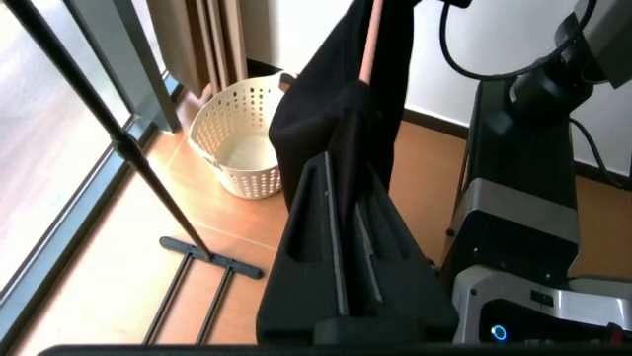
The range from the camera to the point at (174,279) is 46.0 inches.
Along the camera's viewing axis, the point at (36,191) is 45.2 inches out.
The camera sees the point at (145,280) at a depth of 46.0 inches.
